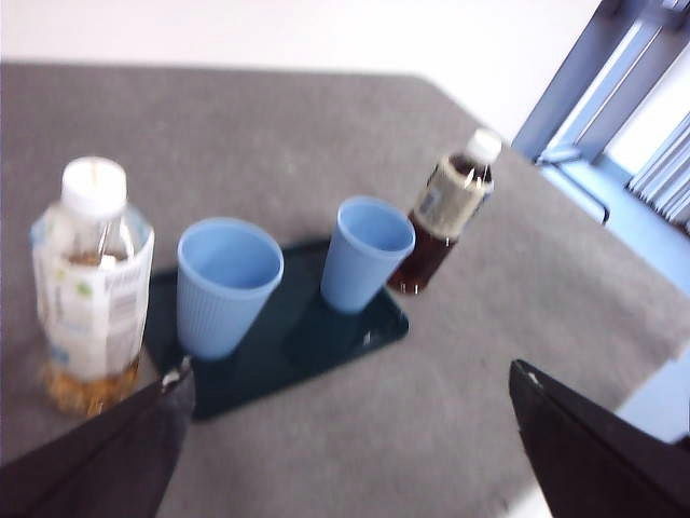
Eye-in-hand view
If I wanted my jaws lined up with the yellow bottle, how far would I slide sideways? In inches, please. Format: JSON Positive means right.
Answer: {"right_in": -5.8}
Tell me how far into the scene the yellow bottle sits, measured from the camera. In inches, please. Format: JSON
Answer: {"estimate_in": 10.8}
